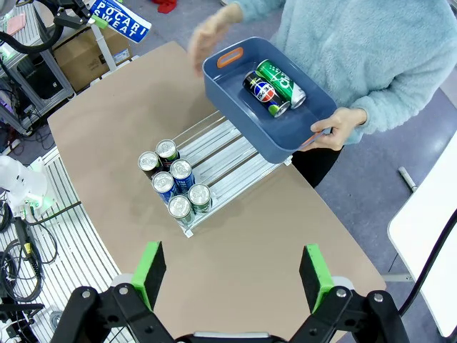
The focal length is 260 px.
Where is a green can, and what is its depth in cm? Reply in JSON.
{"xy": [286, 87], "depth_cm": 55.9}
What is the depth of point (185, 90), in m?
0.849
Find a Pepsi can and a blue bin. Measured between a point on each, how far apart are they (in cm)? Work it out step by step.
Pepsi can: pixel (254, 82), depth ≈ 56.3 cm
Blue bin: pixel (272, 143), depth ≈ 49.3 cm
Offset across the image ≈ 15.4 cm
Depth offset = 56.3 − 49.3 = 7.0 cm
Total distance = √(offset across the image² + depth offset²) = √(15.4² + 7.0²) = 16.9 cm
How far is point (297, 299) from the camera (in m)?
0.643
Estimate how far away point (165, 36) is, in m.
2.068
